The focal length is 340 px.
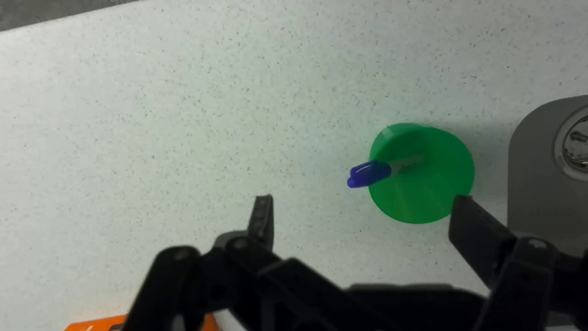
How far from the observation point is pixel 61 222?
0.394m

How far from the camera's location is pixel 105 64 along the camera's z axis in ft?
1.085

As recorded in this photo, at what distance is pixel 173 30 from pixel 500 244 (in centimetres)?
31.0

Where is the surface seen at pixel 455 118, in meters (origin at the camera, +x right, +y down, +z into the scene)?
(0.149, -0.045, 0.314)

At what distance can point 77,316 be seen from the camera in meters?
0.435

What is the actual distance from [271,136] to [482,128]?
0.654 ft

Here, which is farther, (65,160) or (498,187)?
(65,160)

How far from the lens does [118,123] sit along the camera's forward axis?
1.143 feet

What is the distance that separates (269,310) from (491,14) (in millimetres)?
307

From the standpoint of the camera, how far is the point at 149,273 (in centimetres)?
10.1

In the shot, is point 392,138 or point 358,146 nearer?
point 392,138

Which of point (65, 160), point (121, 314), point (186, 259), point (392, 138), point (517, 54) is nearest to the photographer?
point (186, 259)

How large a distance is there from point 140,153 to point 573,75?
415 mm

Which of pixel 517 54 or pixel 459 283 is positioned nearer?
pixel 517 54

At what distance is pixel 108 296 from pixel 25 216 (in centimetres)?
13.5

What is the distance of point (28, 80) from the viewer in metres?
0.344

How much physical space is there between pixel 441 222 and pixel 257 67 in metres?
0.241

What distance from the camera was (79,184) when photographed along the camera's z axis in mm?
376

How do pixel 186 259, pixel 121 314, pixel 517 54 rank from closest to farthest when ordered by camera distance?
pixel 186 259
pixel 517 54
pixel 121 314

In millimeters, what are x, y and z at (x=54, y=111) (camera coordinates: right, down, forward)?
(-251, -58, 351)

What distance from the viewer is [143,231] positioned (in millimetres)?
387

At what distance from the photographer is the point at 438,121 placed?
0.316 meters

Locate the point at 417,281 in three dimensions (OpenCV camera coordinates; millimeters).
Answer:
(135, 126, 372)
